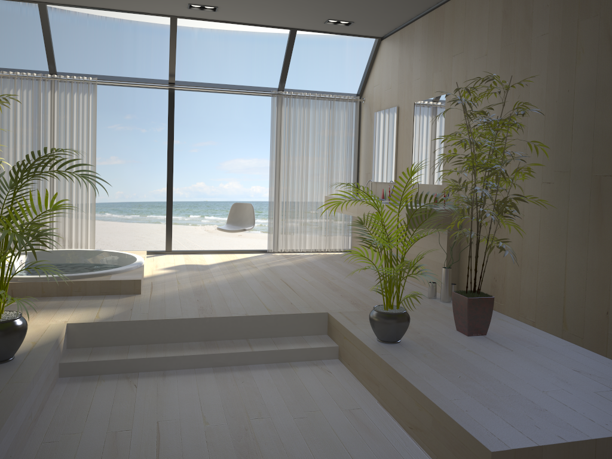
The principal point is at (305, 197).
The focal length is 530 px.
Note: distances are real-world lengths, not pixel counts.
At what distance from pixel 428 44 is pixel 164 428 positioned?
431 centimetres

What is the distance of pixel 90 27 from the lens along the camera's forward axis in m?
15.4

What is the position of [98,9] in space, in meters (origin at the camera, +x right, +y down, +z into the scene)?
(-2.21, -2.01, 5.65)

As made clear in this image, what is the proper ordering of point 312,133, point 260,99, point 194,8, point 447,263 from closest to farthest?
point 447,263 → point 194,8 → point 312,133 → point 260,99

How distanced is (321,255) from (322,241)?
0.24 m

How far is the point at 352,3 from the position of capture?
5.25m

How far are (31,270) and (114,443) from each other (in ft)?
10.7

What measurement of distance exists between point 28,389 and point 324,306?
2.22 meters

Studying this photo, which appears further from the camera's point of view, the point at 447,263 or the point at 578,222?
the point at 447,263

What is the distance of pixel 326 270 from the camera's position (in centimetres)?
580

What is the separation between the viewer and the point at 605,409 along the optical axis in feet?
8.00

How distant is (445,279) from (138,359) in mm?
2504

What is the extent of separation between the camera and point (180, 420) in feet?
9.10

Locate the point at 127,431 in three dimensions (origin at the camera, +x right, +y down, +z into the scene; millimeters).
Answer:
(-894, 1166, 2642)

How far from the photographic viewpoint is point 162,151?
1642cm

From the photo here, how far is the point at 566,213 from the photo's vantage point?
3.51 metres

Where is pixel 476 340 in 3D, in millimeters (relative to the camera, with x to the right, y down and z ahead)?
(1103, 926, 3420)

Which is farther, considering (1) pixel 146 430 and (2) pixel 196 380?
(2) pixel 196 380

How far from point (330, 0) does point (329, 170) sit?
242cm

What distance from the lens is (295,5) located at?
212 inches

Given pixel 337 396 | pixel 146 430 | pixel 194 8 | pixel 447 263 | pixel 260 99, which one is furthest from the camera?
pixel 260 99

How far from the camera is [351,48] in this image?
55.5 ft

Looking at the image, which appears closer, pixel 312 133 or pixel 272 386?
pixel 272 386
